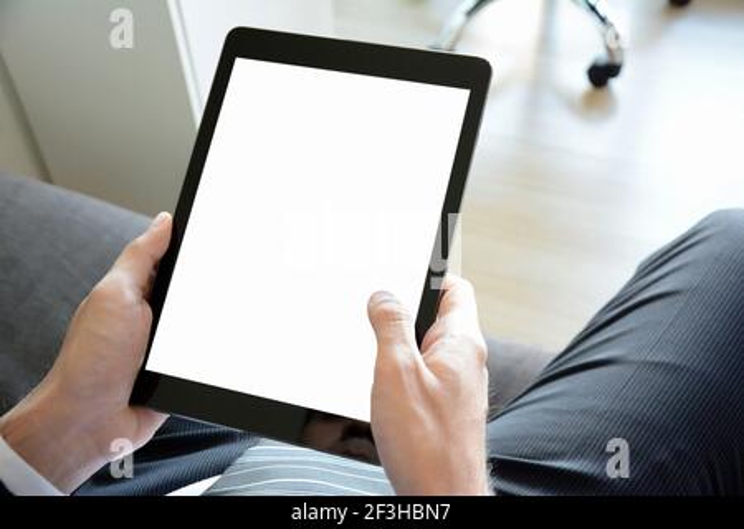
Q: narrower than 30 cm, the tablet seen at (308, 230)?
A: Yep
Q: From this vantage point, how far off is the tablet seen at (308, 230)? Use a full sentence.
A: The estimated depth of the tablet seen at (308, 230) from the camera is 68.2 cm.
